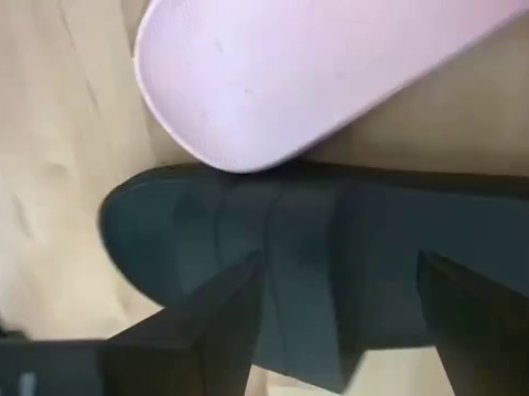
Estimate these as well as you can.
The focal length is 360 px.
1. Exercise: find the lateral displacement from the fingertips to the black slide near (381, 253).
Right 1.8 cm.
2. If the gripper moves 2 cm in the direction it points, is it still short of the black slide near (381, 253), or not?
Yes.
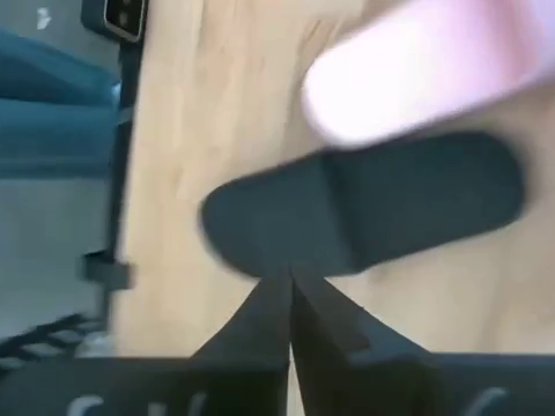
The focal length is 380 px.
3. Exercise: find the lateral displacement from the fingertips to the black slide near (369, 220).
Right 7.6 cm.
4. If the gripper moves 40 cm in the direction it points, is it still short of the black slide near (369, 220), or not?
No.
